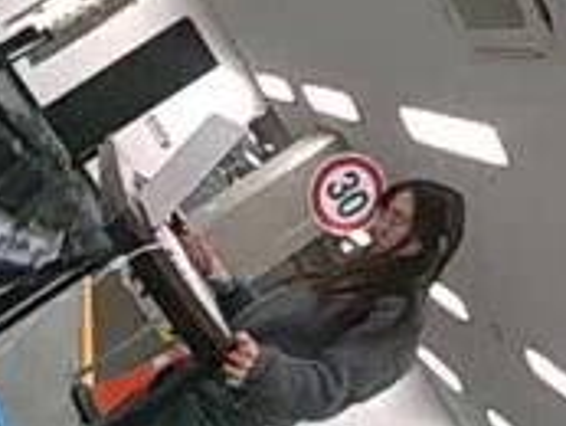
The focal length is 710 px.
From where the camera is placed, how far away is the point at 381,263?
1679 mm

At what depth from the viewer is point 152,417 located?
1476 millimetres

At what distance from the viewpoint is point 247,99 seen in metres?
7.277

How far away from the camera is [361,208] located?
13.048ft

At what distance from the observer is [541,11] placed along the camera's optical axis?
298.7 centimetres

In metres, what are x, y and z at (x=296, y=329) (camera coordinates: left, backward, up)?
(-0.027, -1.625, -0.263)

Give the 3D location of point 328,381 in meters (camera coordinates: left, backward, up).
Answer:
(-0.092, -1.473, -0.346)

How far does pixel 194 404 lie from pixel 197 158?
0.506 m

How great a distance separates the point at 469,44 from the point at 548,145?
2.134ft

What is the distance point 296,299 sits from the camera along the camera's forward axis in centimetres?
168.6

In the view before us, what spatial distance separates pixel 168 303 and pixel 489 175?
3.440 m

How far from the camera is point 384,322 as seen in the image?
1.583 metres

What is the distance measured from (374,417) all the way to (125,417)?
697.7 cm

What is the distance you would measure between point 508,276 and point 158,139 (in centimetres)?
370.6

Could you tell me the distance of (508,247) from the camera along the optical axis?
4696mm

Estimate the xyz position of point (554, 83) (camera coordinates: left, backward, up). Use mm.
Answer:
(-1231, -3252, 591)

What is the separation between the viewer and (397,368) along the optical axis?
5.219 ft
